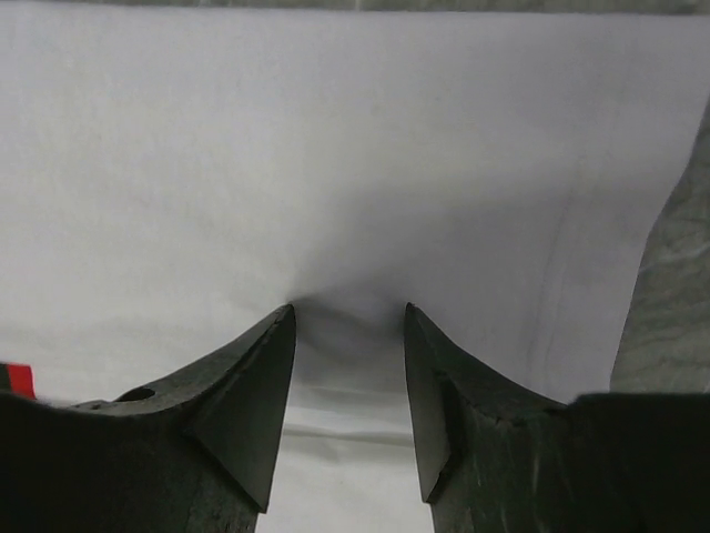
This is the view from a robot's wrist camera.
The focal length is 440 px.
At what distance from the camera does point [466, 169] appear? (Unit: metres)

0.131m

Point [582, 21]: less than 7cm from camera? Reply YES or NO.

NO

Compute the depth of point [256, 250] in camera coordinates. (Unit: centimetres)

14.7cm

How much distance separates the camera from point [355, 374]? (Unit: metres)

0.161m

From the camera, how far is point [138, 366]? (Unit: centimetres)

16.9cm

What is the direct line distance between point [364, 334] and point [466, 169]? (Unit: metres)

0.066m

